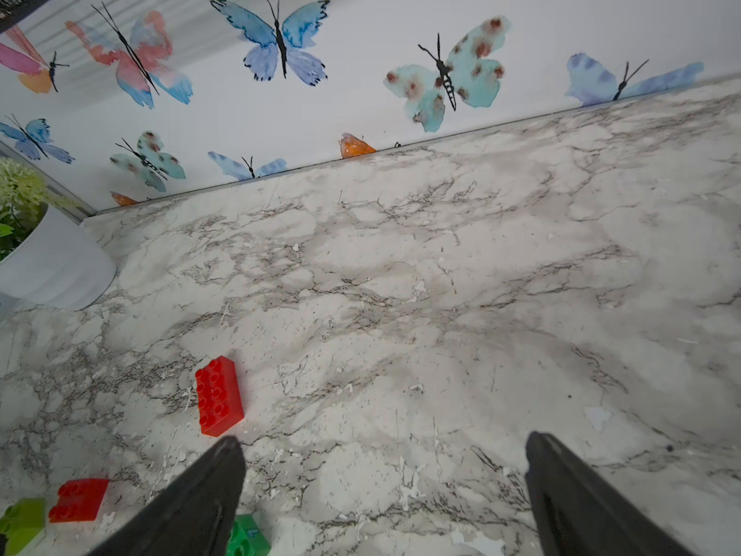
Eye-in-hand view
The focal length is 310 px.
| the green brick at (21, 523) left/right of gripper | Left |
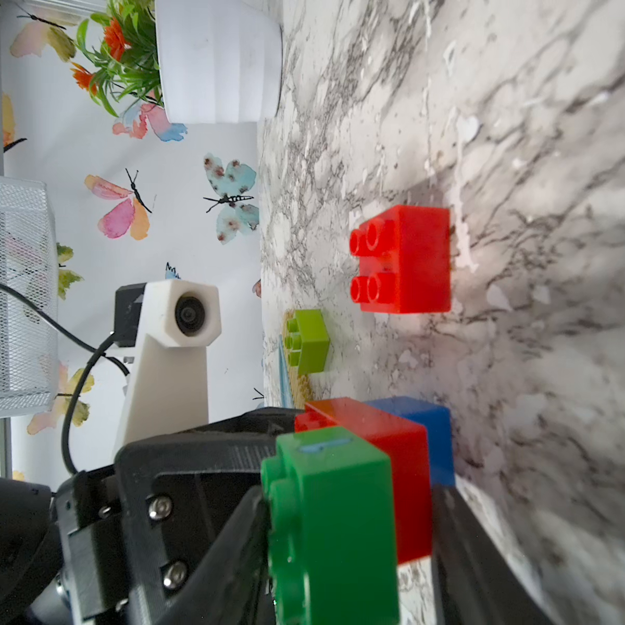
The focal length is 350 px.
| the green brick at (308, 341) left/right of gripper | Left |
